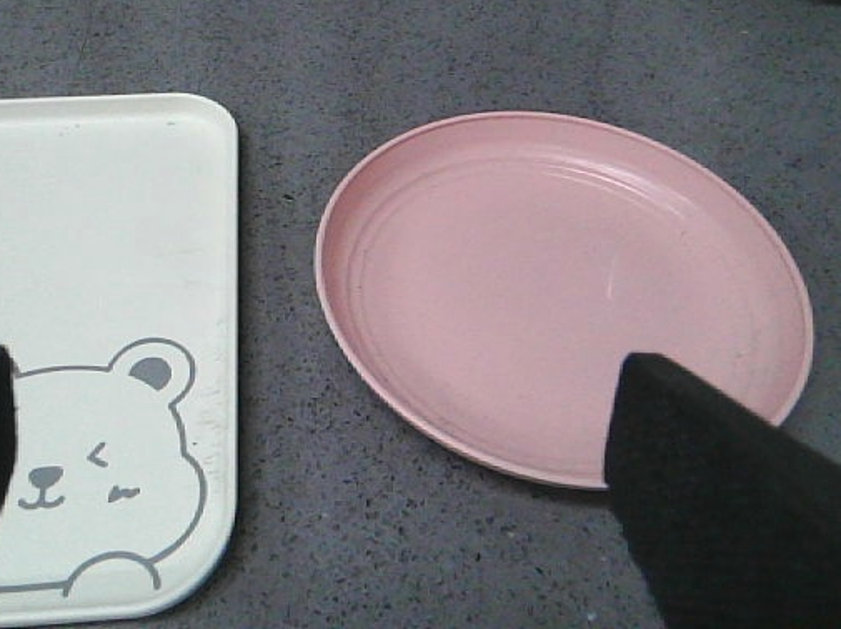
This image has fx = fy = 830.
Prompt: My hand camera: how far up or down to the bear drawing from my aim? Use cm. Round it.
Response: Down: 13 cm.

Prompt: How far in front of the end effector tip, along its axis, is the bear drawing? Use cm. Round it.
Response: 14 cm.

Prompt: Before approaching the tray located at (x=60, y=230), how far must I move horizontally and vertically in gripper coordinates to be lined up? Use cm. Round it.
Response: Left: 12 cm, down: 8 cm.

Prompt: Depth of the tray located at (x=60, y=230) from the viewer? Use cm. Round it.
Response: 39 cm.

